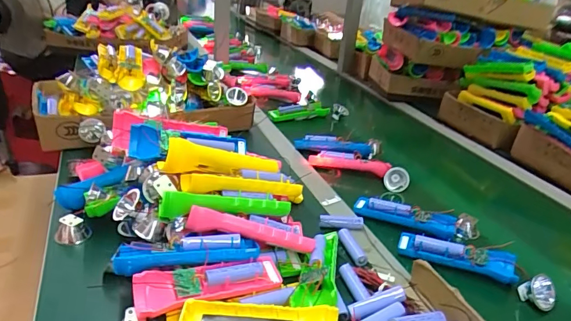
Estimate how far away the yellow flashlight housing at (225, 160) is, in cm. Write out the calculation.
Edge pixels: (160, 165), (281, 166)
Actual size ≈ 15.8 cm
Size in the image = √((281 - 160)² + (166 - 165)²) = 121 px
Focal length ≈ 420 px
Depth = focal length × actual size / size in the image = 420 × 15.8 / 121 = 54.8 cm
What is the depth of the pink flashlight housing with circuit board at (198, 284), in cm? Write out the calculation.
Edge pixels: (132, 299), (275, 264)
Actual size ≈ 15.9 cm
Size in the image = √((275 - 132)² + (299 - 264)²) = 147 px
Depth = focal length × actual size / size in the image = 420 × 15.9 / 147 = 45.4 cm
